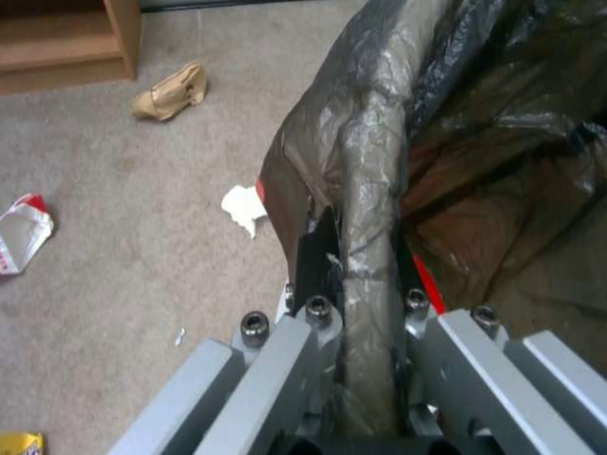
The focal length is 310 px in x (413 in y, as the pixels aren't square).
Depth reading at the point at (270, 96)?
868 mm
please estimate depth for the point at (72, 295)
560 mm
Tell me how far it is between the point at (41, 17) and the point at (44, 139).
335 mm
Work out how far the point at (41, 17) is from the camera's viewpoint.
876 mm
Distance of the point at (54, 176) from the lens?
693 mm
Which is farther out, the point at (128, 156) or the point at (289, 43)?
the point at (289, 43)
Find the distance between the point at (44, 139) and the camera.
744 mm
